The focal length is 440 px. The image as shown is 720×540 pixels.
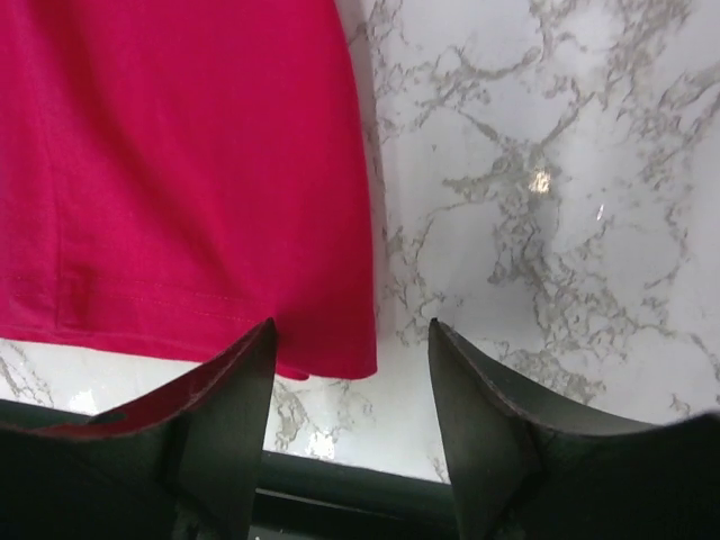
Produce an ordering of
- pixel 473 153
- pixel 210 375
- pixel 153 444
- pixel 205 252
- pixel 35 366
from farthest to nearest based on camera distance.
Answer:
pixel 35 366 → pixel 205 252 → pixel 473 153 → pixel 210 375 → pixel 153 444

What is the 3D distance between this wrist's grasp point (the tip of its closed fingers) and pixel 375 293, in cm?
1.6

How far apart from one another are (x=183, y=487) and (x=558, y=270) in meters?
0.118

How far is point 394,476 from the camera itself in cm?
17.3

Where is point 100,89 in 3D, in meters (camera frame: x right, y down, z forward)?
(-0.090, -0.063, 0.152)

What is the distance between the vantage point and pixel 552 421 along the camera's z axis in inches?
2.77

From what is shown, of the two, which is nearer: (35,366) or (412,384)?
(412,384)

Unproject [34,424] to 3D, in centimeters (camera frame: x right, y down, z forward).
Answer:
(-16.1, 7.7, 21.7)

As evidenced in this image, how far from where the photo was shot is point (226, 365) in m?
0.104

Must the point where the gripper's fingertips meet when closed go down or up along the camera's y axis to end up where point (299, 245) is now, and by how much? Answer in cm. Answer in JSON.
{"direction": "up", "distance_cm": 2.9}

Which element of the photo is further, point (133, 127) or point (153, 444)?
point (133, 127)

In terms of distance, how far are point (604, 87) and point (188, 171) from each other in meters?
0.132

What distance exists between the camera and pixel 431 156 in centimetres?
13.8

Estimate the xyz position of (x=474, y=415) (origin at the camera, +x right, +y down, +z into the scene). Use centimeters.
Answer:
(2.5, 3.1, 9.4)

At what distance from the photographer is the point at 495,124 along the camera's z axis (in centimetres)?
13.1

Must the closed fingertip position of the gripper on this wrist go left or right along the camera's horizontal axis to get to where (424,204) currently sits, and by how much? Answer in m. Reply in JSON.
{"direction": "right", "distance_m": 0.024}

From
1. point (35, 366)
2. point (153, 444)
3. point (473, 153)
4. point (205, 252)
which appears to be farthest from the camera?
point (35, 366)

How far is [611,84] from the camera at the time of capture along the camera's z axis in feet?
0.399

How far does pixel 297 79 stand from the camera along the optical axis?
136 millimetres

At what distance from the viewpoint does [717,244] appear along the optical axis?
125 mm

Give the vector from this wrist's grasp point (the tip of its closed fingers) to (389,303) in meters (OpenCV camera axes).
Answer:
(0.013, -0.010, 0.005)

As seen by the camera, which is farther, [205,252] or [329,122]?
[205,252]

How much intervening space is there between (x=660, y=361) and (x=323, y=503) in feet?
0.461

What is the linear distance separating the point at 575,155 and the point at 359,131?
65mm

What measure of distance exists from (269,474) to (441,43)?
0.585ft

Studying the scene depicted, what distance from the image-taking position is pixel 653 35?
117 mm

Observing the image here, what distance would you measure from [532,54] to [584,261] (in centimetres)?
6.3
